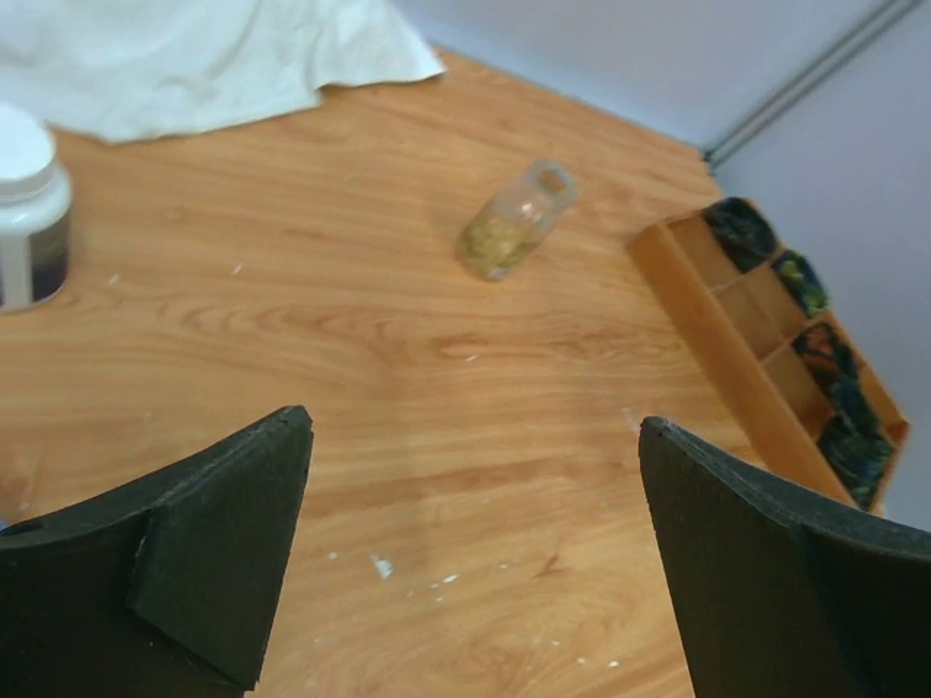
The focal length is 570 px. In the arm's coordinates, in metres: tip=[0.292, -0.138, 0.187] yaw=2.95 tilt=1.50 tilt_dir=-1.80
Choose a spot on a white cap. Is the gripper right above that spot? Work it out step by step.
White cap: pixel (26, 144)
Going straight down, the gripper lands at: (281, 569)
Gap right in the image ~ -0.149 m
Gap up in the image ~ 0.114 m
Image right, in the arm's axes = (cos(yaw), sin(yaw)) = (cos(2.95), sin(2.95)) = (-0.982, 0.190)
Image up, in the arm's axes = (-sin(yaw), cos(yaw)) = (-0.190, -0.982)
Move = gap right * image right + gap up * image up = -0.149 * (-0.982, 0.190) + 0.114 * (-0.190, -0.982) = (0.125, -0.140) m
Goal = tip + move = (0.292, -0.138) + (0.125, -0.140) = (0.417, -0.278) m
Length of the move = sqrt(0.125**2 + (-0.140)**2) = 0.188 m
Lined up (within 0.02 m)? 0.188 >= 0.02, so no
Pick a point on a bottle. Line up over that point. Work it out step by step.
Bottle: pixel (515, 221)
Going straight down, the gripper lands at: (281, 569)
Gap right in the image ~ 0.096 m
Gap up in the image ~ 0.242 m
Image right, in the arm's axes = (cos(yaw), sin(yaw)) = (cos(2.95), sin(2.95)) = (-0.982, 0.190)
Image up, in the arm's axes = (-sin(yaw), cos(yaw)) = (-0.190, -0.982)
Move = gap right * image right + gap up * image up = 0.096 * (-0.982, 0.190) + 0.242 * (-0.190, -0.982) = (-0.140, -0.219) m
Goal = tip + move = (0.292, -0.138) + (-0.140, -0.219) = (0.152, -0.357) m
Length of the move = sqrt((-0.140)**2 + (-0.219)**2) = 0.260 m
Already lined up (within 0.02 m)? 0.260 >= 0.02, so no
